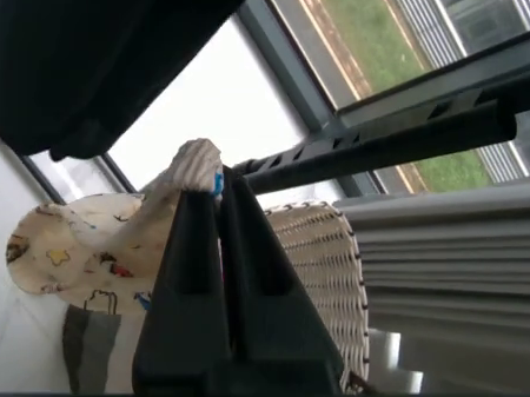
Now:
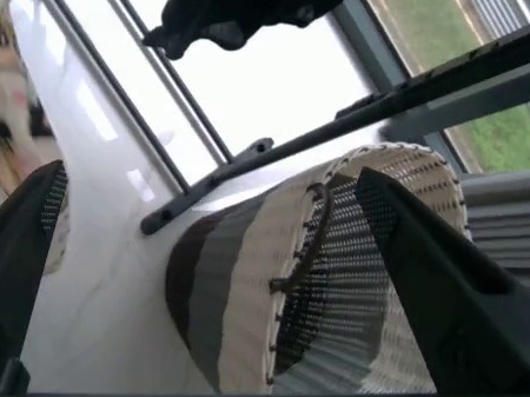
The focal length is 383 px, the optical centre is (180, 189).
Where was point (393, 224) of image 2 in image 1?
on the gripper
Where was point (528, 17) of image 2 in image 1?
[448, 15]
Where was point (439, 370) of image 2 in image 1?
on the gripper
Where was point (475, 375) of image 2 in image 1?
on the gripper
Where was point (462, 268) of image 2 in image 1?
on the gripper
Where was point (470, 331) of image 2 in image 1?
on the gripper
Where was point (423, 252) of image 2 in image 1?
on the gripper
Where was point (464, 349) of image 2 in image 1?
on the gripper
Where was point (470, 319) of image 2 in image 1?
on the gripper
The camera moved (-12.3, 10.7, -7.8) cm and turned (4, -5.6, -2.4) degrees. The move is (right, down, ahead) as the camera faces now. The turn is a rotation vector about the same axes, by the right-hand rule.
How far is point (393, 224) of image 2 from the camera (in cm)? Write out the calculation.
Match in image 1: it moves with the camera, so can't triangulate
Depth by eye ≈ 18.3 cm
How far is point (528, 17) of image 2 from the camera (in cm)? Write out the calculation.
Match in image 1: (448, 15)
Lens distortion: too large to triangulate
Depth by eye ≈ 98.8 cm
